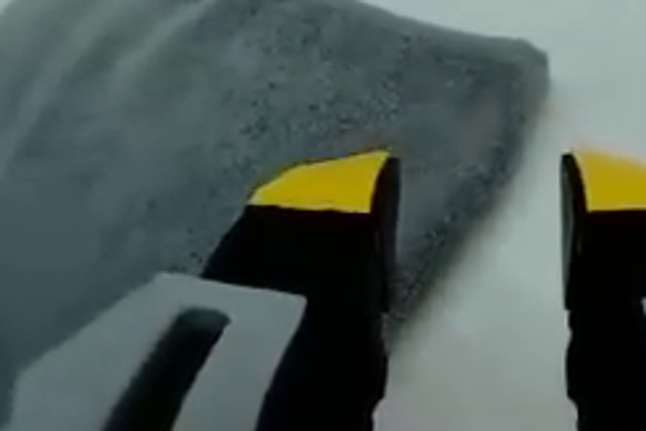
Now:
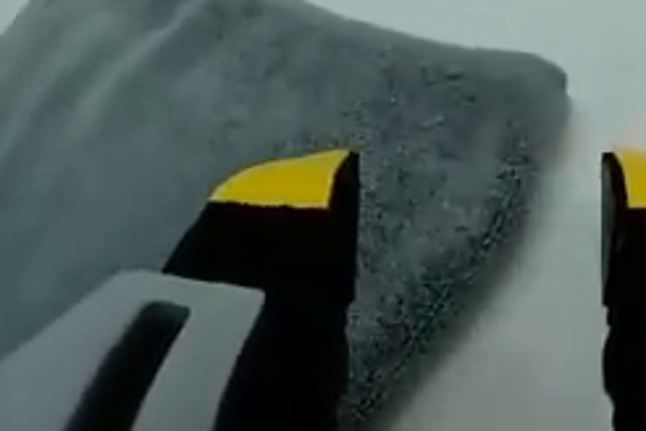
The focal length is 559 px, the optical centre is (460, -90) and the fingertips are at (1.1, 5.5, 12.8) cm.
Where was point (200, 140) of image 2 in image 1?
[245, 103]
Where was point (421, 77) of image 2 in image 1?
[434, 55]
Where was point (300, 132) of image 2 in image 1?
[335, 96]
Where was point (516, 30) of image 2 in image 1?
[508, 22]
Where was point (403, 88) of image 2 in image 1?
[418, 63]
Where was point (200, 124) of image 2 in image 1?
[244, 89]
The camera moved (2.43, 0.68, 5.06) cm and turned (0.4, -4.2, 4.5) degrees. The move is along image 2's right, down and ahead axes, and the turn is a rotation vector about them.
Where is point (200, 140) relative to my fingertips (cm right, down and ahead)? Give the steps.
Match in image 1: (245, 103)
Lens distortion: too large to triangulate
Depth ~ 18.5 cm
Right of the camera ~ -10.0 cm
Down from the camera ~ 8.9 cm
Offset = (right, down, depth) - fingertips = (-10.0, 8.9, 18.5) - (1.1, 5.5, 12.8) = (-11.1, 3.4, 5.7) cm
Between the fingers? no
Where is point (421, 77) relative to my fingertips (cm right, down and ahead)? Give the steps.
Match in image 1: (434, 55)
Lens distortion: small
Corrected for the turn = (434, 55) rotated by (-0.4, 4.2, -4.5) degrees = (487, 59)
Shift in x = 487 - 421 = 66 px
Pixels from centre = 487 - 460 = 27 px
Depth = (focal length * move right - pixels from centre * move ahead) / shift = (559 * 2.43 - 27 * 5.06) / 66 = (1358.37 - 136.62) / 66 = 1221.75 / 66 = 18.5 cm
Right of the camera ~ -1.3 cm
Down from the camera ~ 5.7 cm
Offset = (right, down, depth) - fingertips = (-1.3, 5.7, 18.5) - (1.1, 5.5, 12.8) = (-2.4, 0.2, 5.7) cm
Between the fingers? no
